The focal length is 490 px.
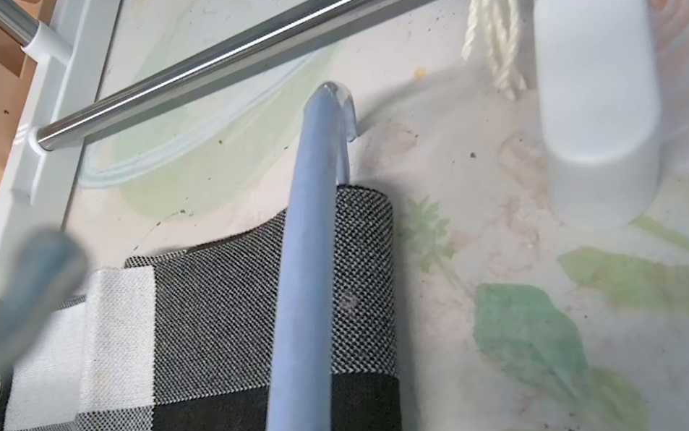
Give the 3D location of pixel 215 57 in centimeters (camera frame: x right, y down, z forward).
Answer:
(-7.7, -8.4, 29.5)

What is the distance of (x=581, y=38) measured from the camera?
0.594ft

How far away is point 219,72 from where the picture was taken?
0.30 meters

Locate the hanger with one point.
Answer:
(296, 382)

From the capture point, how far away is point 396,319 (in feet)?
0.69

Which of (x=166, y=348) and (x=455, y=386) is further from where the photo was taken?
(x=166, y=348)

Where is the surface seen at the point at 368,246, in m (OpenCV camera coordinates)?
(0.009, 0.014, 0.206)

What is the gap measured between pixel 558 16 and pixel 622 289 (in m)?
0.09

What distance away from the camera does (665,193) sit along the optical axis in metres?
0.19

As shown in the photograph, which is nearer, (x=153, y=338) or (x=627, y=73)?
(x=627, y=73)

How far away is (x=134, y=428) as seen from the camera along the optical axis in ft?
0.72

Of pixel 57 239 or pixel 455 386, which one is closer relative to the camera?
pixel 455 386

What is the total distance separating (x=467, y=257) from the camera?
0.687 ft

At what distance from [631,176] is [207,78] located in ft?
0.74

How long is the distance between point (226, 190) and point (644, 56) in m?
0.20

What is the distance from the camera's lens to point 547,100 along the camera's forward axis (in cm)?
17.7

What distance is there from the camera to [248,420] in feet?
0.65

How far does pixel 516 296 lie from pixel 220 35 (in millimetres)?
273
